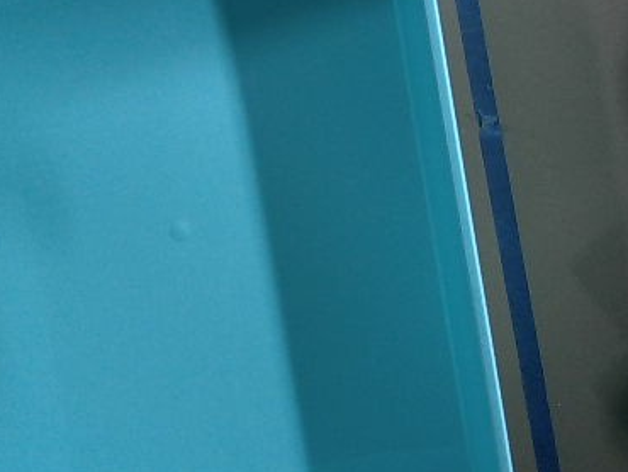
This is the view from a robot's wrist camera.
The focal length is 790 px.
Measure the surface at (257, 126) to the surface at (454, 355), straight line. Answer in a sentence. The distance is about 5.3 inches.
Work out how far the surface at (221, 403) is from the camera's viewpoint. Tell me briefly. About 14.6 inches.
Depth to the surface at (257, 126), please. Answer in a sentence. The depth is 13.8 inches.
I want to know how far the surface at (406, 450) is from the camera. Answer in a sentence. It's roughly 14.3 inches from the lens.
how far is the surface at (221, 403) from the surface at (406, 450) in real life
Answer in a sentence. It's about 3.4 inches.
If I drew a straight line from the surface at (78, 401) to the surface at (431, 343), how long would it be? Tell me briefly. Close to 6.4 inches.
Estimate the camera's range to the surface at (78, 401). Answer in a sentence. I'd estimate 14.8 inches.
